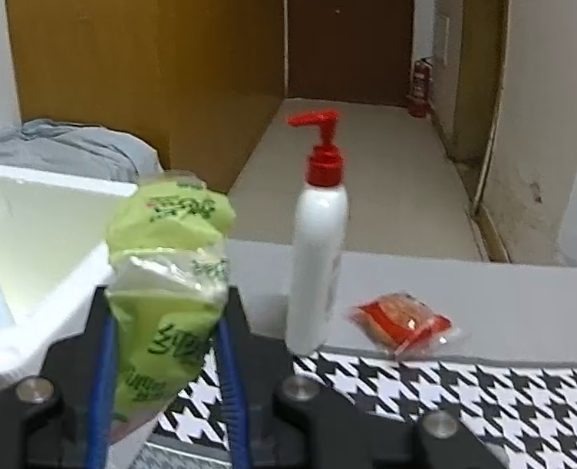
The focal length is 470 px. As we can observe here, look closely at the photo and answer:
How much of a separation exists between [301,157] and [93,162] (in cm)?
164.8

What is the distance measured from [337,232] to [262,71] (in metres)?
2.737

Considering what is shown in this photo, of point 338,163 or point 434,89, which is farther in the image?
point 434,89

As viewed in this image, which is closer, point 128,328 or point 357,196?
point 128,328

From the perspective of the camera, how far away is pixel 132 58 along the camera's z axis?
4.333ft

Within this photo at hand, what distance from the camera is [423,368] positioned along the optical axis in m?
0.391

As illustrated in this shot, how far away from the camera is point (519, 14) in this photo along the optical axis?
1.590 metres

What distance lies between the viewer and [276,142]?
9.809 feet

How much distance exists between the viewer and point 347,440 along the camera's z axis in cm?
7.2

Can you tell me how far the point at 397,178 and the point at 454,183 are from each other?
1.121ft

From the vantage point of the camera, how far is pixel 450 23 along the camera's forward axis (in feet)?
9.057

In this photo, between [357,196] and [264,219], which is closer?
[264,219]

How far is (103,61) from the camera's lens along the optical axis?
1.335 metres

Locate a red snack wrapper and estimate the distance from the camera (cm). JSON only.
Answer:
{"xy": [403, 322], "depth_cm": 40.9}

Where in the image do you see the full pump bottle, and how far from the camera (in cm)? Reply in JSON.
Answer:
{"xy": [316, 263], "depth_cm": 35.4}

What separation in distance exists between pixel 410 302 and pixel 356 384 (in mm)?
99

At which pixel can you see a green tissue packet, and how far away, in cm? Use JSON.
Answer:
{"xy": [169, 309], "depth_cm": 11.1}

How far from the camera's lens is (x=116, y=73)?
4.438ft

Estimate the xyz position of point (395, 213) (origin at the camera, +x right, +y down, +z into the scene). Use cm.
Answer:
(52.2, -8.9, 224.1)

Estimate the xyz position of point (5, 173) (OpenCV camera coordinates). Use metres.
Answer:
(-0.215, -0.044, 0.311)
